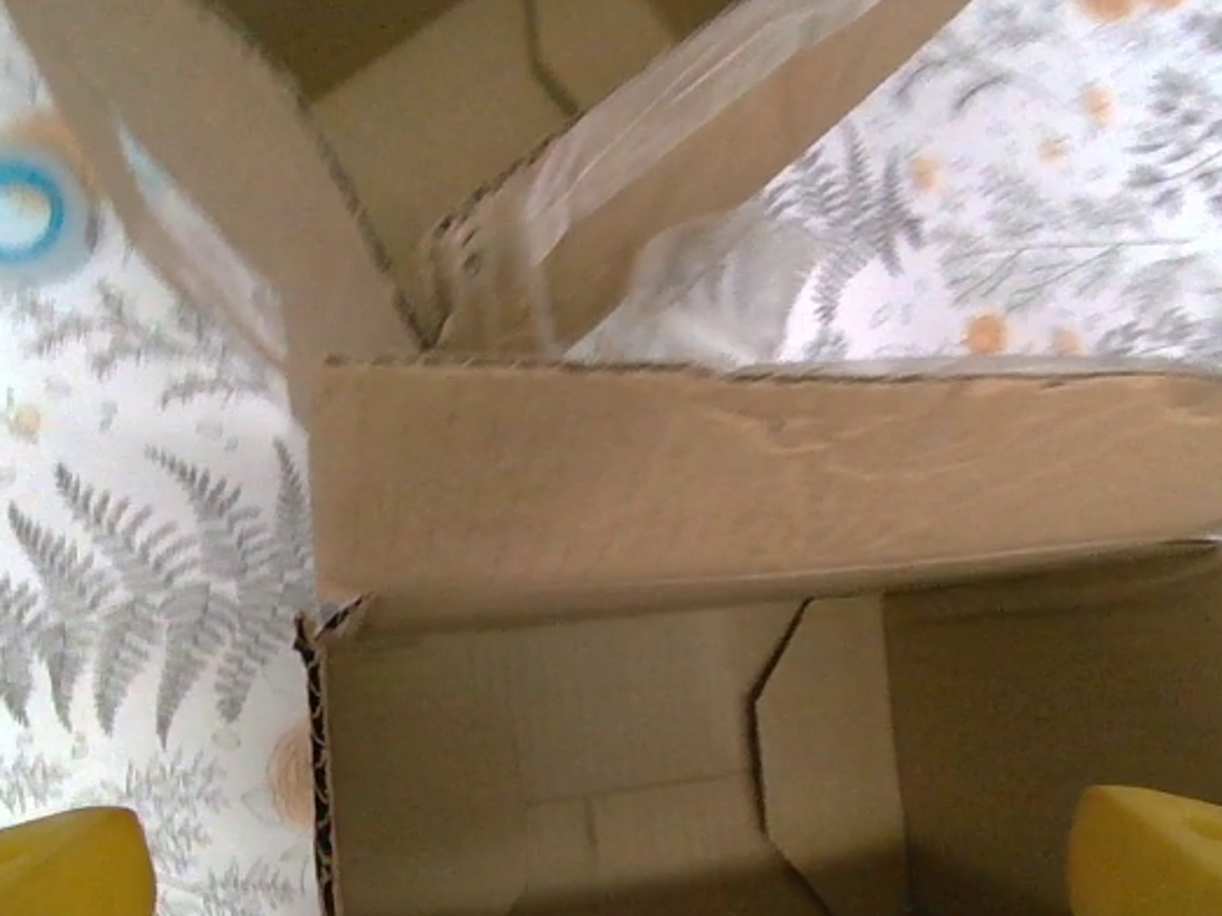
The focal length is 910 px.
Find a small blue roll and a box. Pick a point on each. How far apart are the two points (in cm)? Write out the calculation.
Small blue roll: pixel (8, 211), depth: about 31.5 cm
Box: pixel (725, 685), depth: about 36.4 cm
Offset in the image plane: about 31.1 cm
Depth offset = 36.4 - 31.5 = 4.9 cm
Distance = sqrt(offset in the image plane^2 + depth offset^2) = sqrt(31.1^2 + 4.9^2) = 31.5 cm
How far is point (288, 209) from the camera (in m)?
0.14
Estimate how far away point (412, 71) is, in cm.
36.1
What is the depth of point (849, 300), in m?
0.40
